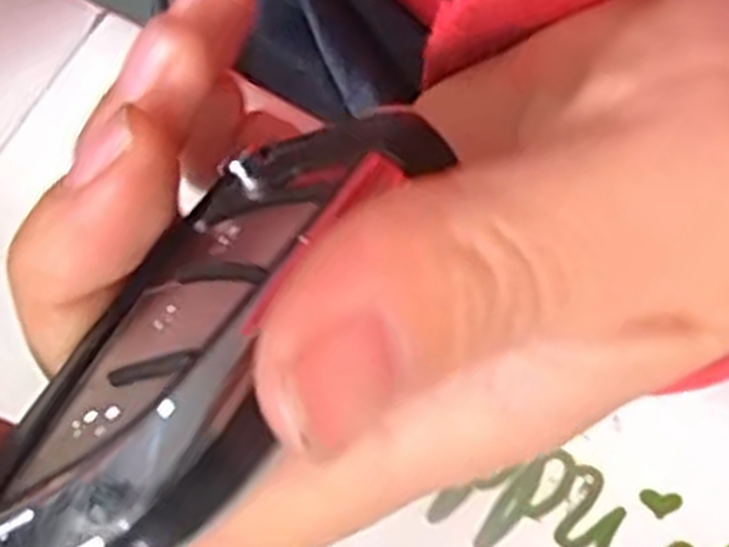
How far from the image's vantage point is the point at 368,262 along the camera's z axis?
3.71 inches

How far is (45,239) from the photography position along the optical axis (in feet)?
0.39

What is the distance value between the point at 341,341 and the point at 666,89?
43 millimetres

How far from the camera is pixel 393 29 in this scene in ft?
1.03

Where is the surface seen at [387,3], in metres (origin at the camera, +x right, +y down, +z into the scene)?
(0.006, -0.080, 0.317)

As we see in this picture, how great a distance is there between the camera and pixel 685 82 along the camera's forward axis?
0.11 meters

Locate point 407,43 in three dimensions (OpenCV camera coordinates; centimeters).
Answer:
(1.2, -6.7, 31.1)

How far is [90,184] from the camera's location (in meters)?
0.12

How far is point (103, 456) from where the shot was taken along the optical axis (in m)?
0.10

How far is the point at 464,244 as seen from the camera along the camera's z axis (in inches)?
3.78

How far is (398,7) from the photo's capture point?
315 millimetres

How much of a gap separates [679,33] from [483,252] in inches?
1.40

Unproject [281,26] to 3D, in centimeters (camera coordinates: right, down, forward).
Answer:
(-2.6, -7.7, 33.0)

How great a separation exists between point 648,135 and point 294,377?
0.04 metres

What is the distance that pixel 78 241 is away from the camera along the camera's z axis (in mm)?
118

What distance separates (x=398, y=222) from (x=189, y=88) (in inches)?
1.73

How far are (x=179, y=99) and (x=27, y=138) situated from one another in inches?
2.42
